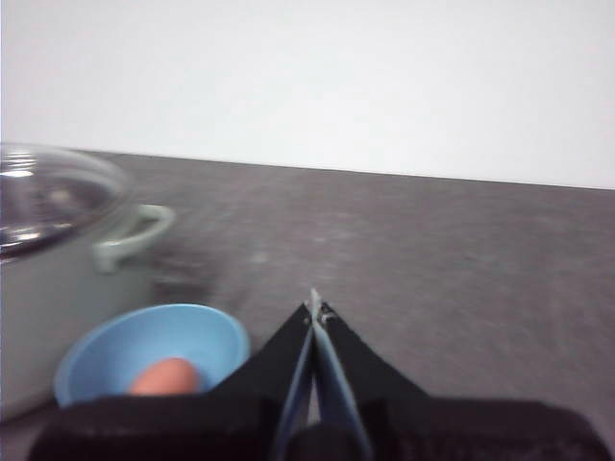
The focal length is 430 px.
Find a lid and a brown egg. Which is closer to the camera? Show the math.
Lid: at (43, 211), depth ≈ 41.7 cm
Brown egg: at (167, 376), depth ≈ 30.1 cm
Comparison: 30.1 < 41.7
Closer to the camera: brown egg
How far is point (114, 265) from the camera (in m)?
0.32
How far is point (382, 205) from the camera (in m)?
0.66
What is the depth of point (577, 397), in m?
0.34
